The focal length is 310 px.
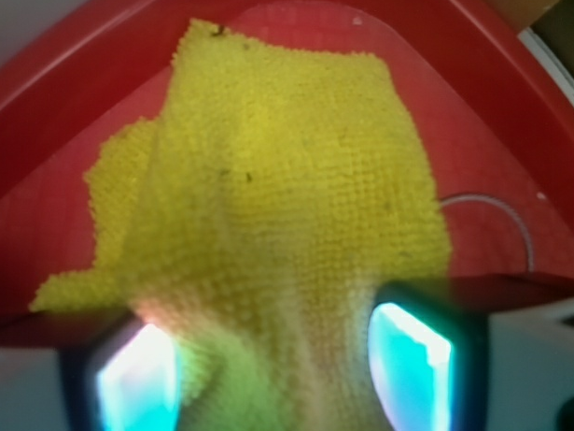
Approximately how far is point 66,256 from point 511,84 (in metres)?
0.13

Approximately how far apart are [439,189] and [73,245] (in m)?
0.10

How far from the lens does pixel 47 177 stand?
7.7 centimetres

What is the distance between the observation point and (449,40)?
0.09 m

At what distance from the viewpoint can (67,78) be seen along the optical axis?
6.9cm

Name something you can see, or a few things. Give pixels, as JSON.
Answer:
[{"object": "bunched yellow cloth", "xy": [270, 203]}]

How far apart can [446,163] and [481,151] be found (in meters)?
0.01

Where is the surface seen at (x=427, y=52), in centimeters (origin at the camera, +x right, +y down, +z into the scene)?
(4.3, -5.0, 9.3)

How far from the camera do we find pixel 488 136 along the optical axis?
94 mm

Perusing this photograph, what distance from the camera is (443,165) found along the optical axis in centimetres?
9.1

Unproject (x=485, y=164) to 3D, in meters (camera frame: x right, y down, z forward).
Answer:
(0.061, -0.016, 0.093)

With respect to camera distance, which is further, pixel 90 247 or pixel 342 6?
pixel 342 6

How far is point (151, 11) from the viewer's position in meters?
0.07

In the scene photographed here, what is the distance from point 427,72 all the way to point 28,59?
10.9 cm

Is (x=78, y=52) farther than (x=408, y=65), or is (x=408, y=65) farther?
(x=408, y=65)

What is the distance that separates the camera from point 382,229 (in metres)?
0.07

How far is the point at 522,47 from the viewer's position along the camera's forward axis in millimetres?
78
